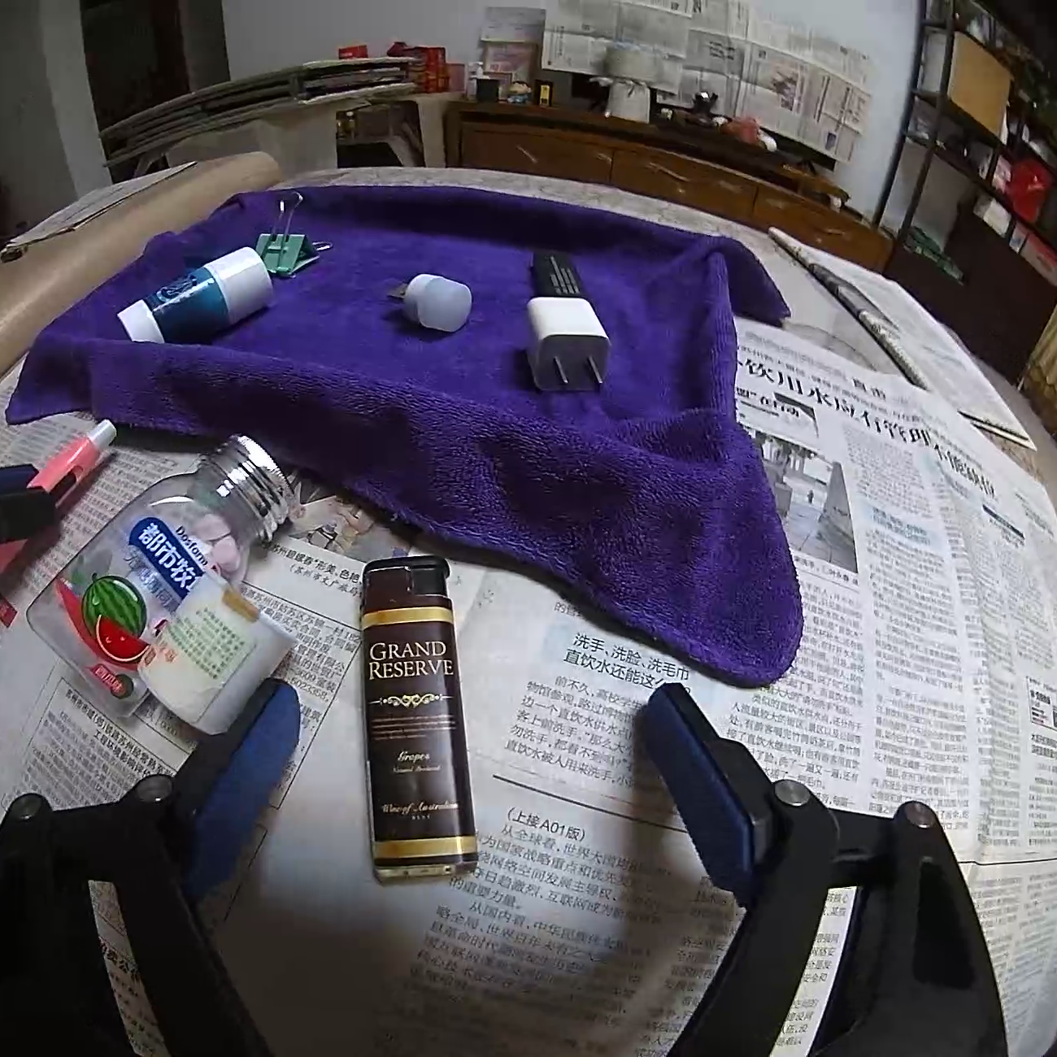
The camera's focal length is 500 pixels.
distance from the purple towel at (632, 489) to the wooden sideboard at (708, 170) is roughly 202 centimeters
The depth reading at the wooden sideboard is 129 centimeters.
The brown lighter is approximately 2 centimeters in width.
